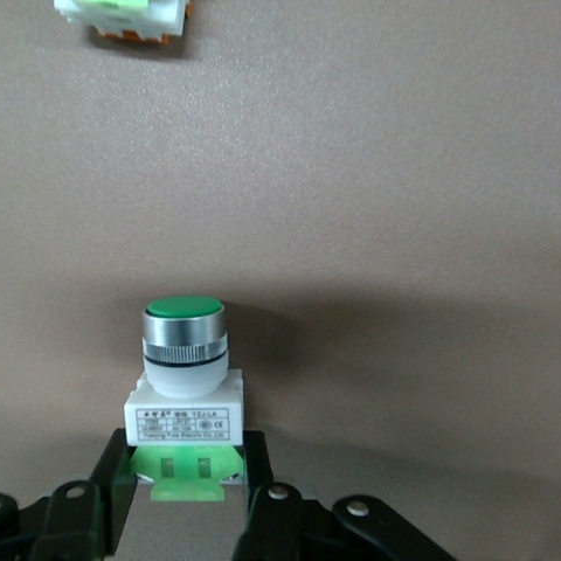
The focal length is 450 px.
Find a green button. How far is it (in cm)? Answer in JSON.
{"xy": [178, 306], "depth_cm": 14.4}
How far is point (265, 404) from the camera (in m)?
0.167
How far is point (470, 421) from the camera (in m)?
0.161
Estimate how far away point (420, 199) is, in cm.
14.9
